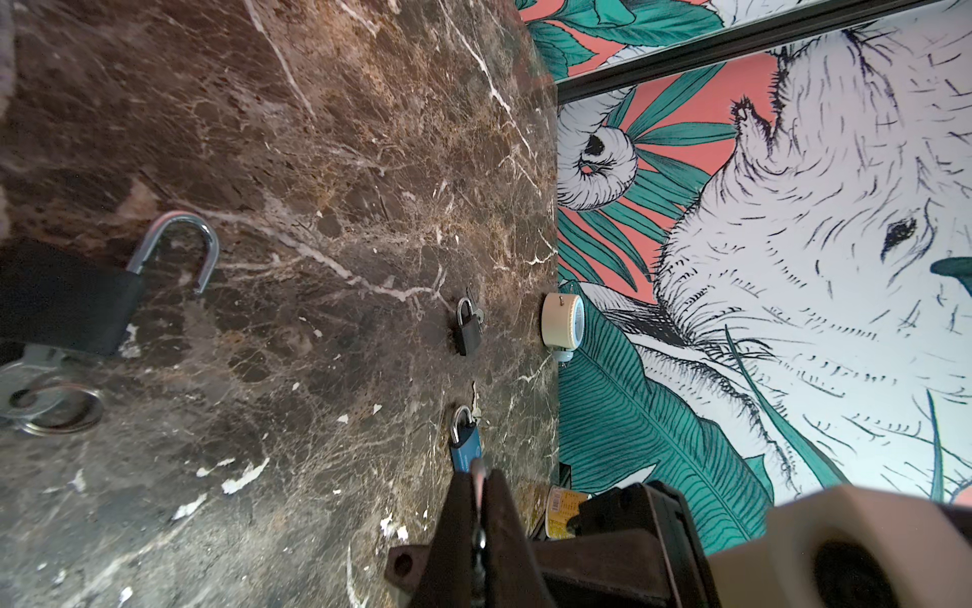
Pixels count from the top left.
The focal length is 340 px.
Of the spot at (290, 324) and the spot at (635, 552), the spot at (290, 324) is lower.
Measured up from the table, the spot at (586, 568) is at 15.3 centimeters.
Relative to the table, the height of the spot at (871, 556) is 21.2 centimeters.
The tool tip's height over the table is 13.0 centimeters.
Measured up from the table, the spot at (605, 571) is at 15.9 centimeters.
